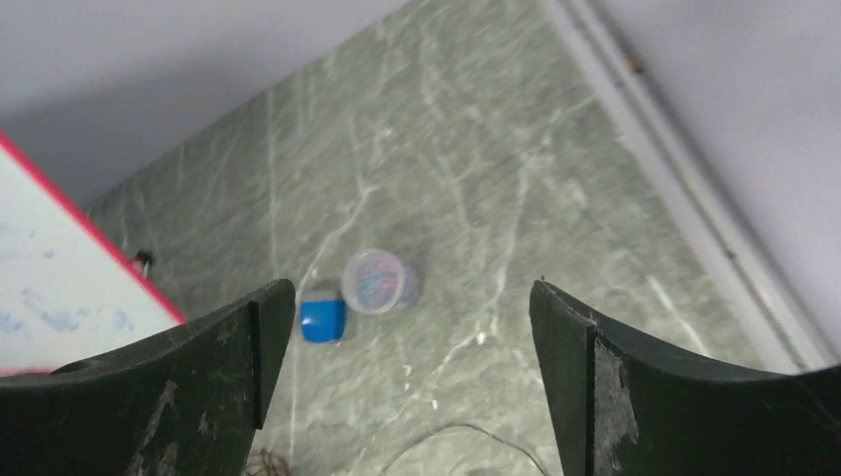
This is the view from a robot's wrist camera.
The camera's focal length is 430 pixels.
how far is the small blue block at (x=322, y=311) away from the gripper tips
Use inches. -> 12.1 inches
